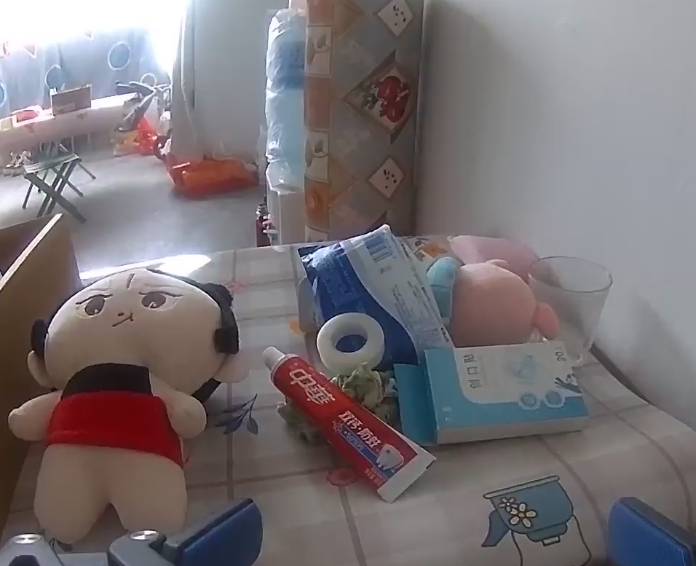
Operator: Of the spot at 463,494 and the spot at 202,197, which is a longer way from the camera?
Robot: spot at 202,197
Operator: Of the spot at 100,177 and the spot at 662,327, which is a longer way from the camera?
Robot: spot at 100,177
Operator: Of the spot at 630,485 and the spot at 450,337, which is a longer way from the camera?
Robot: spot at 450,337
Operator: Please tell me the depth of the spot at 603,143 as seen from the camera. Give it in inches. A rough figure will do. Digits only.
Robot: 18
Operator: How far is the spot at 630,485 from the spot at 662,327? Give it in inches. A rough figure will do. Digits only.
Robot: 6
